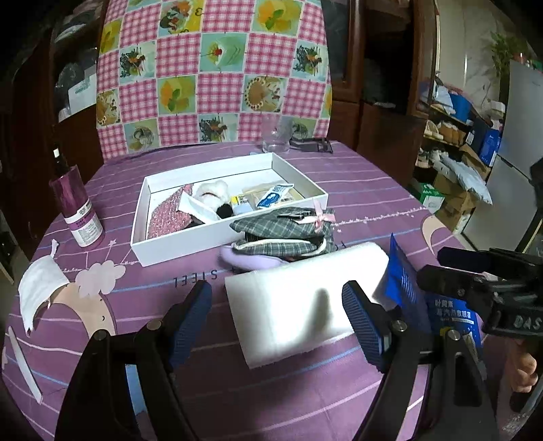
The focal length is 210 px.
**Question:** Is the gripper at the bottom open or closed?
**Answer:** The gripper is open, with its black fingers spread apart.

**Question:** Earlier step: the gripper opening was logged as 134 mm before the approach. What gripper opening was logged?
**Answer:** 134 mm

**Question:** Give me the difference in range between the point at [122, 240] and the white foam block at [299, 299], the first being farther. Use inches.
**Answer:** by 4.6 in

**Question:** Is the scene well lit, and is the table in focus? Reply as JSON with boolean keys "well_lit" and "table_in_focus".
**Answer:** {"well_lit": true, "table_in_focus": true}

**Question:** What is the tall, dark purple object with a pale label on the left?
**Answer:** It is a bottle.

